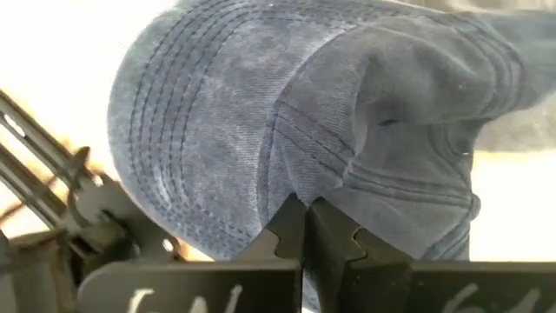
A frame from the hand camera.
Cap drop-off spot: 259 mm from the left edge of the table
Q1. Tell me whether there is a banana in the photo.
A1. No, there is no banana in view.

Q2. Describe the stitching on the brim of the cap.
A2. Several curved, parallel rows

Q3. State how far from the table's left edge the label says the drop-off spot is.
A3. 259 mm

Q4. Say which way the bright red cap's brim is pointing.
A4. The cap isn't bright red but a faded greyish blue, and its brim points to the left.

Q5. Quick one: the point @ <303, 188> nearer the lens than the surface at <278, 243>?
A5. nope

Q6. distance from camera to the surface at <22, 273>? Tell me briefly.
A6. 7.2 in or so.

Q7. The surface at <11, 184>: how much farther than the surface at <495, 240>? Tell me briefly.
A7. Depth difference is 2.7 in.

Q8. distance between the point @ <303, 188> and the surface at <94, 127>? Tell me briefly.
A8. It's about 12.8 in.

